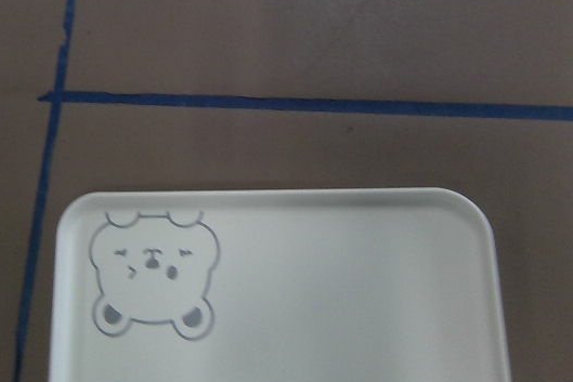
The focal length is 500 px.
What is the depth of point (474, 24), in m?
0.36
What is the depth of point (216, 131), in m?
0.38
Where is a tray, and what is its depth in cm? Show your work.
Pixel: (289, 288)
Endpoints: (54, 287), (498, 287)
Size in pixels = 498 - 54 = 444 px
True size ≈ 29.9 cm
Distance from the camera = focal length * true size / size in pixels = 500 * 29.9 / 444 = 33.7 cm
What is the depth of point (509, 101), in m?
0.34
